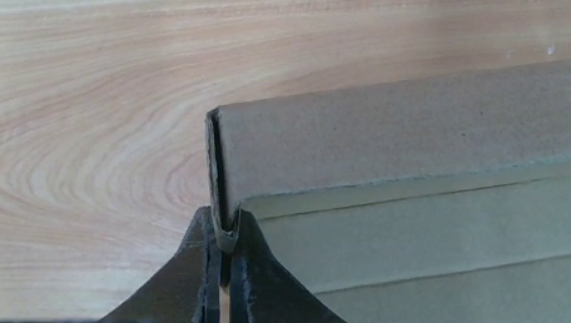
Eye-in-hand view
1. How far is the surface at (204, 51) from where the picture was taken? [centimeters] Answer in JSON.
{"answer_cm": 20.3}
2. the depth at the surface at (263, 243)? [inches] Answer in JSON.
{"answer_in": 4.6}
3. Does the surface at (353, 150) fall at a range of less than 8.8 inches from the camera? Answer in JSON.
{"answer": true}
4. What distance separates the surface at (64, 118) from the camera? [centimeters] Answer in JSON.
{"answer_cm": 19.8}
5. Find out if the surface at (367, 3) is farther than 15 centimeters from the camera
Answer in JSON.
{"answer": true}
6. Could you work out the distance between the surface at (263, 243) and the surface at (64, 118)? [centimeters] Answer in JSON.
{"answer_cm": 11.7}
